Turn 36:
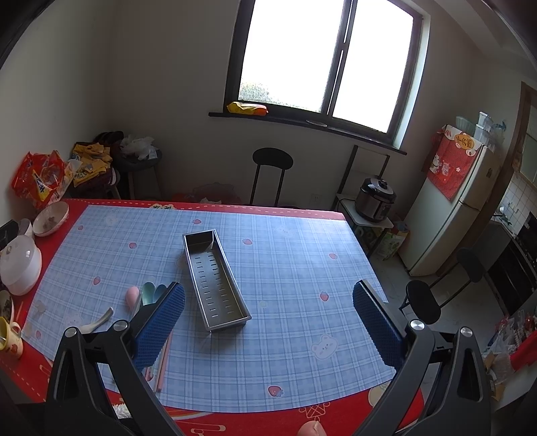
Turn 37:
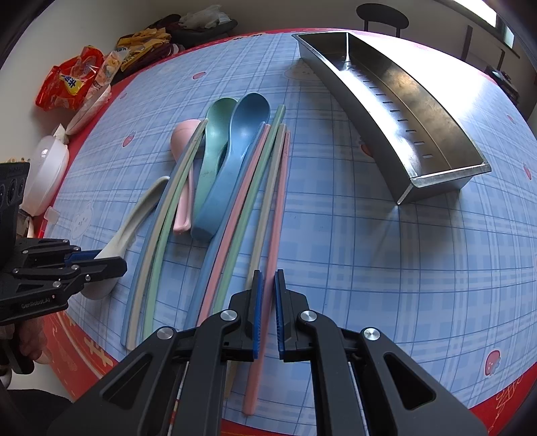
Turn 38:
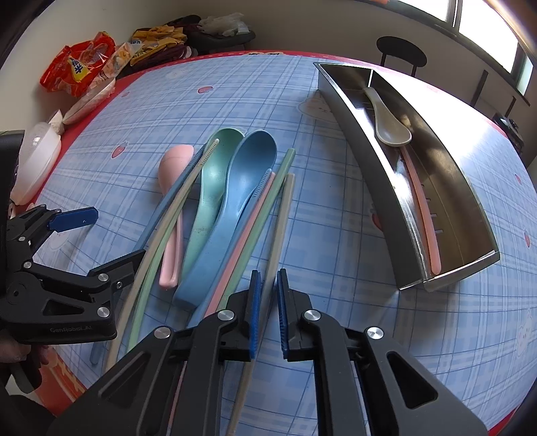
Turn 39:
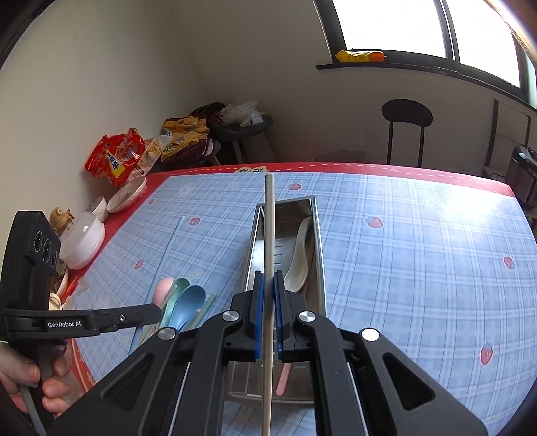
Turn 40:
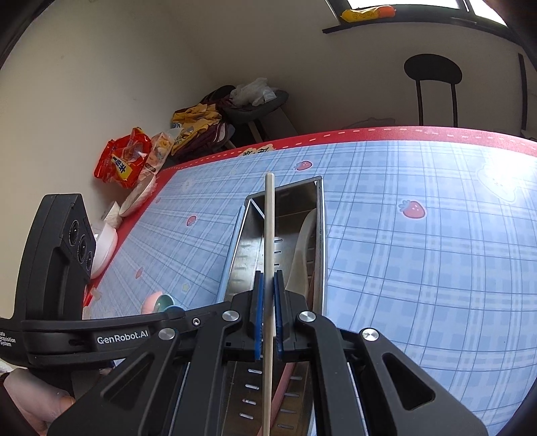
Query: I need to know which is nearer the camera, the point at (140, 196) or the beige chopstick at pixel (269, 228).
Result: beige chopstick at pixel (269, 228)
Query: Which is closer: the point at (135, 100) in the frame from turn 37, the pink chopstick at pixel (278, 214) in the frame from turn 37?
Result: pink chopstick at pixel (278, 214) in the frame from turn 37
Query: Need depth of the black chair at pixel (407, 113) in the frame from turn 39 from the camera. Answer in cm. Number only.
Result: 64.4
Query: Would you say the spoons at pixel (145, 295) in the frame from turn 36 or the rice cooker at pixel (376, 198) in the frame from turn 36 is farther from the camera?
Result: rice cooker
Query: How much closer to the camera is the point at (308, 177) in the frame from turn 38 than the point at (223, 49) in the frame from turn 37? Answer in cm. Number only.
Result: 14.4
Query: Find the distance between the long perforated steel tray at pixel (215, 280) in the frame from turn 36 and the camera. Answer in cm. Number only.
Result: 49.0
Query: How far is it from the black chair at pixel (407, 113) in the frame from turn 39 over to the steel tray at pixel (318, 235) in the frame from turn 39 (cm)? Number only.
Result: 82.9
